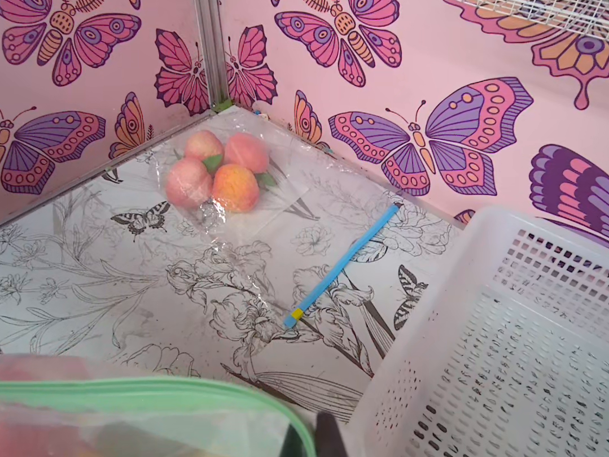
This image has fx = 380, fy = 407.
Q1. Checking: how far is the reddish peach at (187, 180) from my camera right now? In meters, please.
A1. 0.557

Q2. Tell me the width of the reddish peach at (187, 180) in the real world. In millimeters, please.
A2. 63

